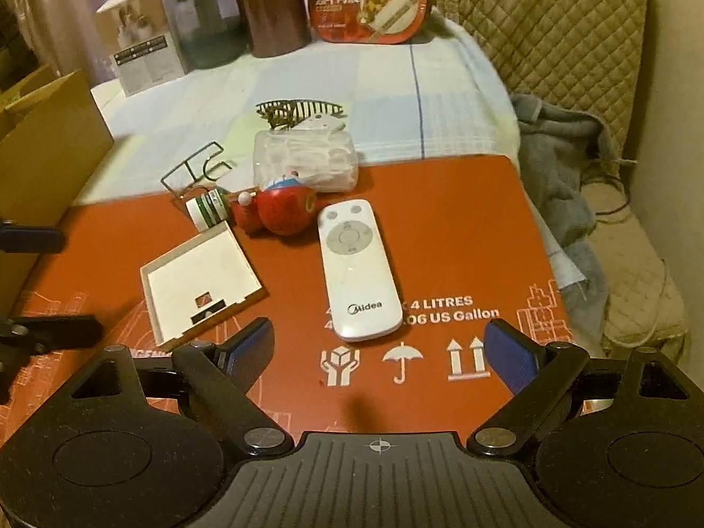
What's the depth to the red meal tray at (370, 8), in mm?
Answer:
534 mm
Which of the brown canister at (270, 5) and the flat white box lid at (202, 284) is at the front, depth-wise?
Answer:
the flat white box lid
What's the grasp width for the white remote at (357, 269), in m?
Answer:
0.042 m
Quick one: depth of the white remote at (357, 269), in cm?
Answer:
25.0 cm
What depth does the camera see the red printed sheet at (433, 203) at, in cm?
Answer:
30.6 cm
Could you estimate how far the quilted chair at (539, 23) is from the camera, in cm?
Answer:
58.8 cm
